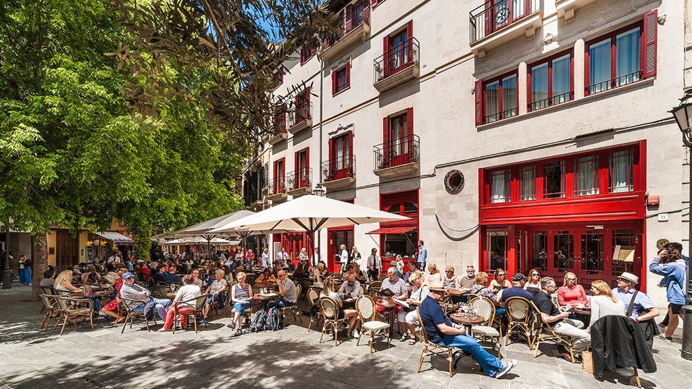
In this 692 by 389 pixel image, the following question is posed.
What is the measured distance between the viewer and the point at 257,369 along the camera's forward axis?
6078mm

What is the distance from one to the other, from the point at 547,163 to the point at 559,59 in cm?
325

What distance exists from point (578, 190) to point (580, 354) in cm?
630

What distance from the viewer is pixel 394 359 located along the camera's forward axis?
6.46 m

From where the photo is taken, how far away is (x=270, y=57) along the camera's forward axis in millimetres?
3895

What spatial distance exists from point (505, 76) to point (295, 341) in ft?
36.6

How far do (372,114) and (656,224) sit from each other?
11.9 meters

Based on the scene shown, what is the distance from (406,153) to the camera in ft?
53.2

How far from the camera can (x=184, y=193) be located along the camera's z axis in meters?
16.0

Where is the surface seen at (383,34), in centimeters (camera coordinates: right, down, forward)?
(177, -755, 1769)

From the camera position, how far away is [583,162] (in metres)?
11.1

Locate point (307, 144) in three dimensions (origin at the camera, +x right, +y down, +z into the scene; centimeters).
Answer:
(-240, -307, 2316)

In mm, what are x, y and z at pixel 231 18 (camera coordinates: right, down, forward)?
(-1115, -1714, 3646)

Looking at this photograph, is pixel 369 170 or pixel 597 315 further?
pixel 369 170

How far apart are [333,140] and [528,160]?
10984mm

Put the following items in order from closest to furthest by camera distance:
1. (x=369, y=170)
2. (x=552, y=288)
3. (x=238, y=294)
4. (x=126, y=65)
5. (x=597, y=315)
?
(x=597, y=315), (x=552, y=288), (x=238, y=294), (x=126, y=65), (x=369, y=170)

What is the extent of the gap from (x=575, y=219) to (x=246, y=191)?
27.3 m

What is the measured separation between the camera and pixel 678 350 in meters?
6.70

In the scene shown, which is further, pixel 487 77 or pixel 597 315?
pixel 487 77

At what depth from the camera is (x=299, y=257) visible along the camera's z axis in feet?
73.6

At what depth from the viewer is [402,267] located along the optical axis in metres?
15.0

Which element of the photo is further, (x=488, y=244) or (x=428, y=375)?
(x=488, y=244)

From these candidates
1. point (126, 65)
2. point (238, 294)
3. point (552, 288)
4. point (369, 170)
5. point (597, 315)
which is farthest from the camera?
point (369, 170)
